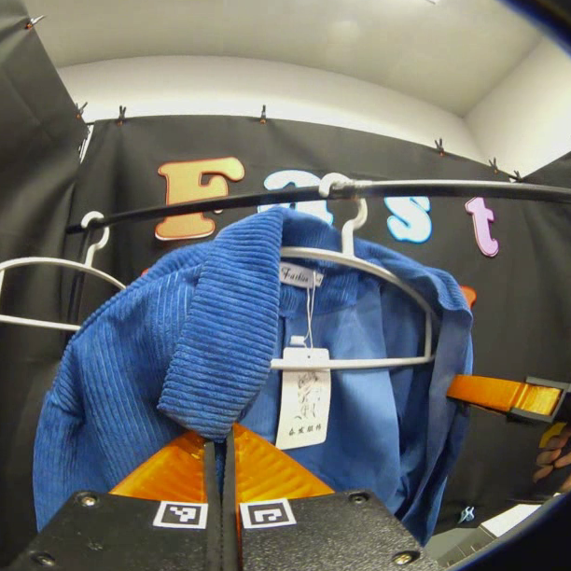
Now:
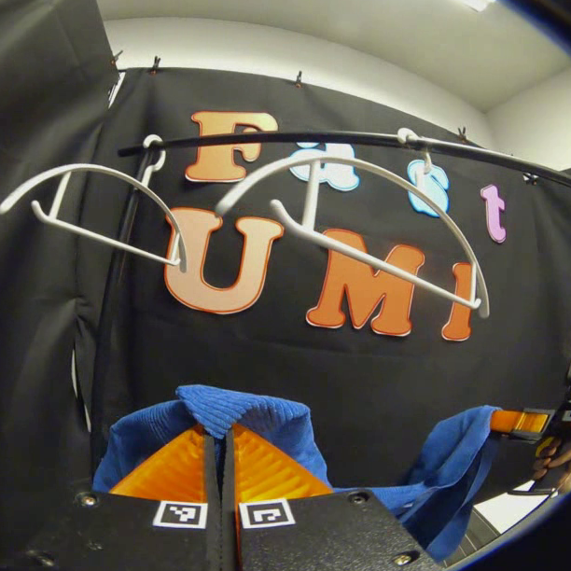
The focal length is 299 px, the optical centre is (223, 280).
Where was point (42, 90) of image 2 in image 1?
[4, 158]
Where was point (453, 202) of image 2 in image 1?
[436, 224]
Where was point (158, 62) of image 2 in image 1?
[123, 112]
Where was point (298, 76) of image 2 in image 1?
[262, 111]
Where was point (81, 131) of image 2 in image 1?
[54, 193]
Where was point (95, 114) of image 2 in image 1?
[66, 173]
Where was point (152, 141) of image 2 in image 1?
[92, 218]
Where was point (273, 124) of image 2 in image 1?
[240, 169]
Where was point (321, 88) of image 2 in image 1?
[286, 121]
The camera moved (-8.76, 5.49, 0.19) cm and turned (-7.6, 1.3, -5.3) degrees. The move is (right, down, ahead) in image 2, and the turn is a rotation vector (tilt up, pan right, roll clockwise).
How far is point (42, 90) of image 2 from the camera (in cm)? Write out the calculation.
In image 1: (4, 158)
Lens distortion: too large to triangulate
Depth by eye ≈ 47.5 cm
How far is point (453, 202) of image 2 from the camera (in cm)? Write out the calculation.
In image 1: (436, 224)
Lens distortion: too large to triangulate
Depth by eye ≈ 84.3 cm
